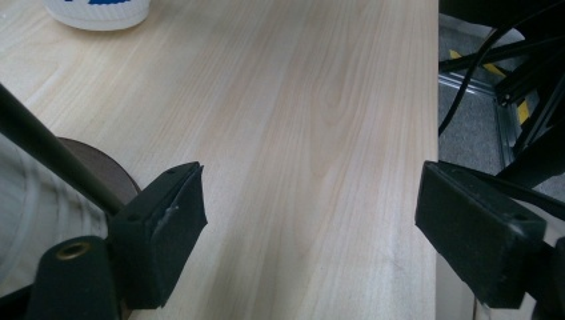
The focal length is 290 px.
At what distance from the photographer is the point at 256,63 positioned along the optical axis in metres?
0.191

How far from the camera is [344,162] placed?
0.552 ft

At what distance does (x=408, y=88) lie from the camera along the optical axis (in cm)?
20.5

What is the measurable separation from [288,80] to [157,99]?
0.081 m

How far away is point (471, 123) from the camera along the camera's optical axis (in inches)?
43.30

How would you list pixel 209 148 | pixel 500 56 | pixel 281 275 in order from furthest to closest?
pixel 500 56 > pixel 209 148 > pixel 281 275

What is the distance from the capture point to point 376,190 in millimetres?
163

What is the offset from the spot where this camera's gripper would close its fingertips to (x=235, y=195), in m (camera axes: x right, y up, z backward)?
(-0.034, -0.010, -0.034)

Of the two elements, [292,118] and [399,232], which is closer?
[399,232]

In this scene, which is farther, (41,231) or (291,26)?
(291,26)

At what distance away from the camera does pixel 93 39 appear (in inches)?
6.97

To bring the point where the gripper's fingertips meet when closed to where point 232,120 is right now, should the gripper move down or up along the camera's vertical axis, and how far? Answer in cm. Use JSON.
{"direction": "up", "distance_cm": 3.0}

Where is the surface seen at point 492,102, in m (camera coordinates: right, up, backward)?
(0.859, 0.239, -1.177)

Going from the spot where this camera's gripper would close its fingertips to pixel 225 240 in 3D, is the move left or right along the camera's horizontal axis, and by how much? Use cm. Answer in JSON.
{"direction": "left", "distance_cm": 3.7}

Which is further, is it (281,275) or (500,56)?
(500,56)

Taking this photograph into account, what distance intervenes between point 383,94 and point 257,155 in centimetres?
10.1

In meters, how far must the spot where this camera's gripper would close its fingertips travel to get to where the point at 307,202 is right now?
0.042

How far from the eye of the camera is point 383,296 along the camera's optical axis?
0.138 m

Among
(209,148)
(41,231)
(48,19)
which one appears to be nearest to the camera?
(41,231)

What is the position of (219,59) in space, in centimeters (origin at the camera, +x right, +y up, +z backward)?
(-4.1, 6.5, -18.7)

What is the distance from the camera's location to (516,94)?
3.660 ft

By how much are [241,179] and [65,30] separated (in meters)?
0.146

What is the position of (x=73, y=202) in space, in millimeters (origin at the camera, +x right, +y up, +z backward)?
(-70, -14, -96)

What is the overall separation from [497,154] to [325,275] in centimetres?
119.9

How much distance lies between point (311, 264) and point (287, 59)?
13.4cm

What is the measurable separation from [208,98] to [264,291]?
0.364ft

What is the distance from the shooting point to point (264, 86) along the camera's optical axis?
0.603 feet
